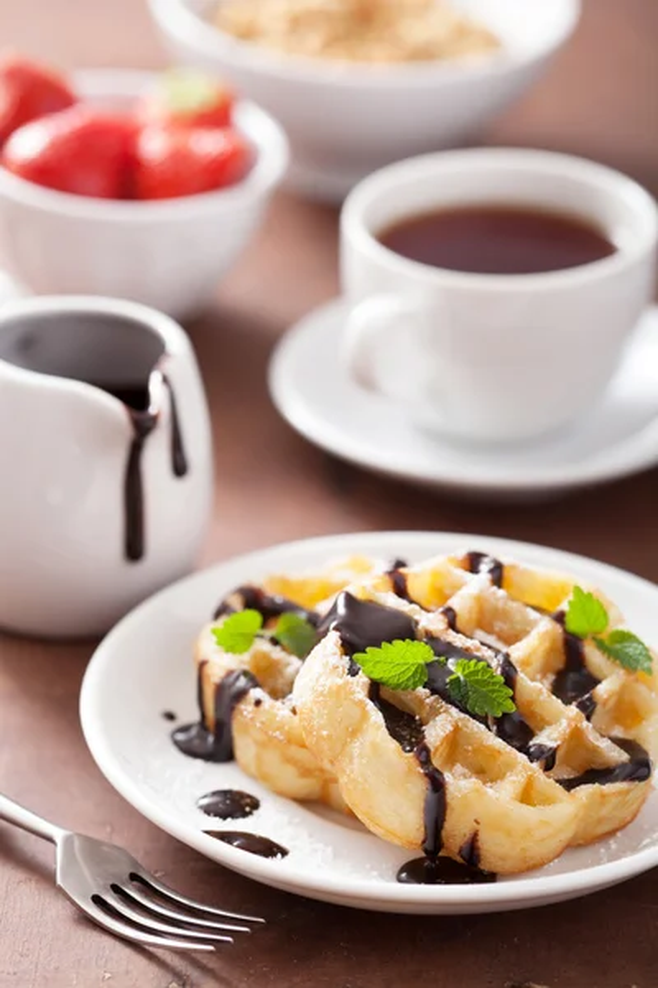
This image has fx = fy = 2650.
- Distance to the red strawberry @ (188, 162) exceeds distance to the green mint sprig @ (415, 675) by how much?
A: 246 mm
B: 405 mm
- A
- Distance to the black coffee @ (497, 239) exceeds distance to the fork tines @ (165, 916) by how much?
A: 222 mm
B: 145 mm
C: 62 mm
D: 95 mm
- A
- Distance to pixel (408, 84) exceeds distance to pixel (349, 720) by how much?
A: 602 mm
B: 326 mm
- B
- how far away is the green mint sprig @ (415, 675) from the fork tines @ (165, 916)
A: 80 mm
B: 53 mm
- A
- Depth estimate for pixel (346, 106), please.
A: 936 mm
B: 465 mm
- A
- If I'm looking through this camera, how far away is pixel (204, 142)?
A: 203 mm
B: 419 mm
C: 864 mm
D: 1785 mm
- C
